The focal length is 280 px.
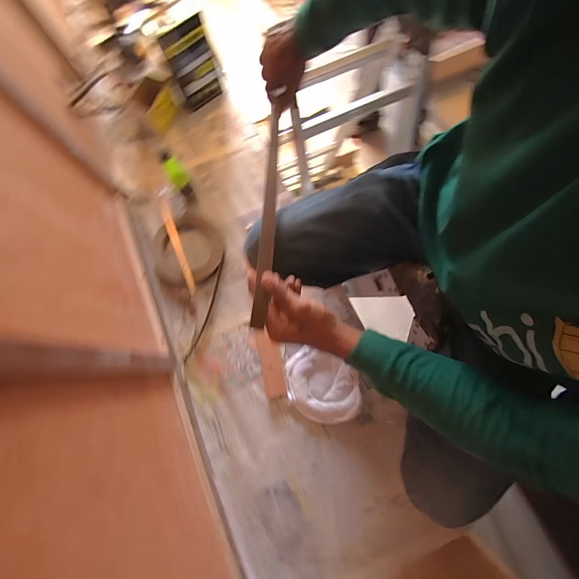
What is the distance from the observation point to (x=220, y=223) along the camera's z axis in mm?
873

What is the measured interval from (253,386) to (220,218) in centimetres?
50.5

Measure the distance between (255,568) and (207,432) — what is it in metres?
0.300

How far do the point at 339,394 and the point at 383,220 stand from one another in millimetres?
452

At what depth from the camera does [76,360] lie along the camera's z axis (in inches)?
17.32

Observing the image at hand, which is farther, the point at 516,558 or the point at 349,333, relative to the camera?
the point at 516,558

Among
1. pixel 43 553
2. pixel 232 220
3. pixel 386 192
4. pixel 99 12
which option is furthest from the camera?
pixel 99 12

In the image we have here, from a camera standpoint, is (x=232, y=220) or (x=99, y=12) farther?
(x=99, y=12)

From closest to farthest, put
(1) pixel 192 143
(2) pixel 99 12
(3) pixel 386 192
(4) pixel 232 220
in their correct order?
(3) pixel 386 192, (4) pixel 232 220, (1) pixel 192 143, (2) pixel 99 12

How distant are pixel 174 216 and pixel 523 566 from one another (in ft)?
6.684

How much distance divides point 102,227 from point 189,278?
0.247 m

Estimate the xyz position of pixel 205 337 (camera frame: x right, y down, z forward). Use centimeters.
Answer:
(-22.8, 12.9, 77.3)

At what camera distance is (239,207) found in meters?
0.882

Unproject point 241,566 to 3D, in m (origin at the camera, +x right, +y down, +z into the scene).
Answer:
(-0.105, 0.605, 0.621)

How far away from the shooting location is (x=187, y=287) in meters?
0.817

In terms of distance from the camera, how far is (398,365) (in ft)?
1.194

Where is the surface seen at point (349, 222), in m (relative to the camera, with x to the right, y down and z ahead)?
(0.094, -0.106, 0.445)

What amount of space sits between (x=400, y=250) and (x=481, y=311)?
15.5cm

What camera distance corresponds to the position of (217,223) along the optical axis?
87.3 cm

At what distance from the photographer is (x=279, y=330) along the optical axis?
0.391 meters

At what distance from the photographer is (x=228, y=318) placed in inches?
31.00

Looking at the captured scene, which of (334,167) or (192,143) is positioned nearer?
(192,143)

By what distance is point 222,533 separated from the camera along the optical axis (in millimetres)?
632
